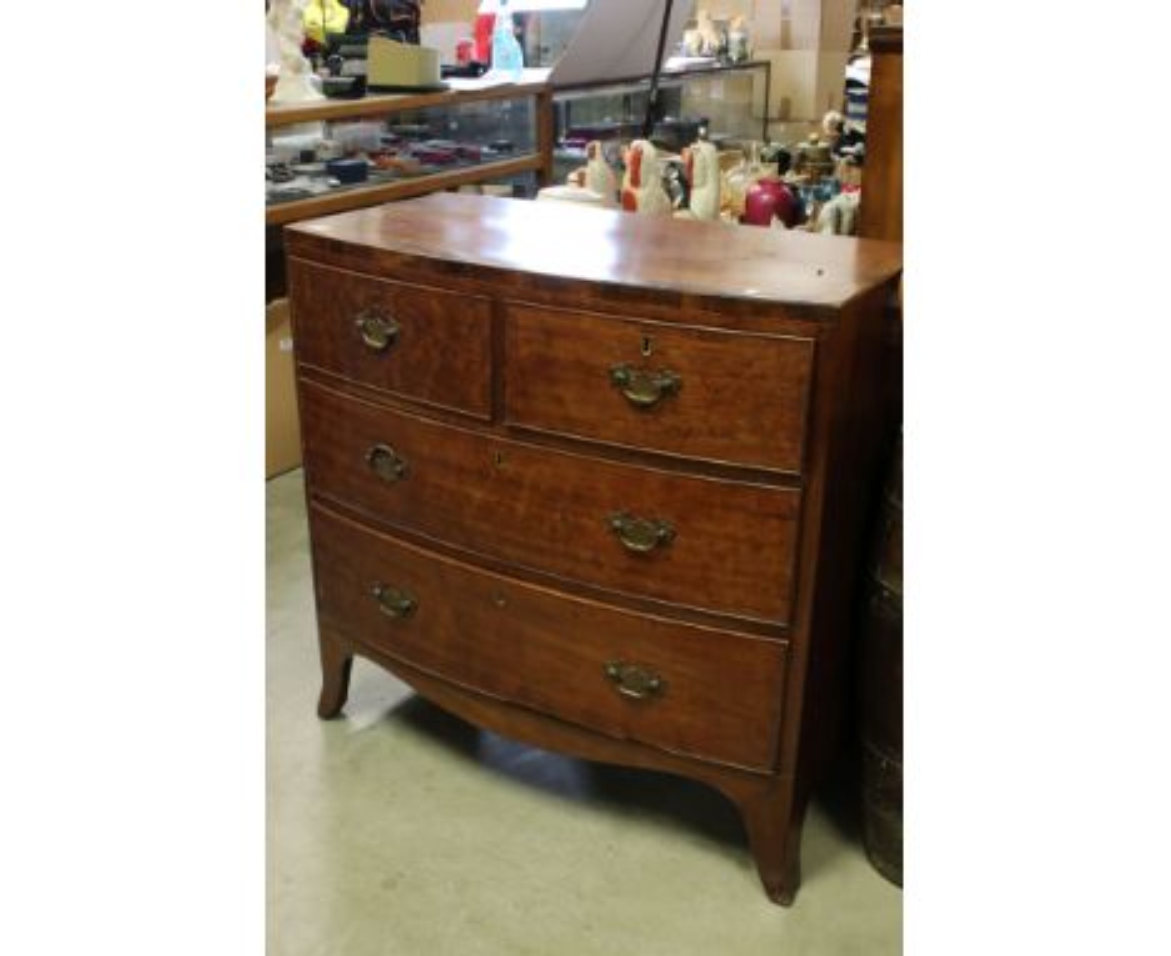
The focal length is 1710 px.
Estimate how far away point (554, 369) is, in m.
2.809
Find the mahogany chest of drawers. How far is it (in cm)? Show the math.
Pixel: (599, 481)
Edges: (334, 216), (834, 717)
Size in pixels = sqrt((834 - 334)^2 + (717 - 216)^2) = 708 px
True size: about 119.8 cm
Distance from the camera = focal length * true size / size in pixels = 1710 * 119.8 / 708 = 289.3 cm
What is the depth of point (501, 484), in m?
2.936
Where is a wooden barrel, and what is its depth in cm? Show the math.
Pixel: (887, 684)
Edges: (887, 874), (897, 444)
Size in pixels = sqrt((897 - 887)^2 + (874 - 444)^2) = 430 px
True size: about 75.3 cm
Distance from the camera = focal length * true size / size in pixels = 1710 * 75.3 / 430 = 299.4 cm
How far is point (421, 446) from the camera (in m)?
3.020
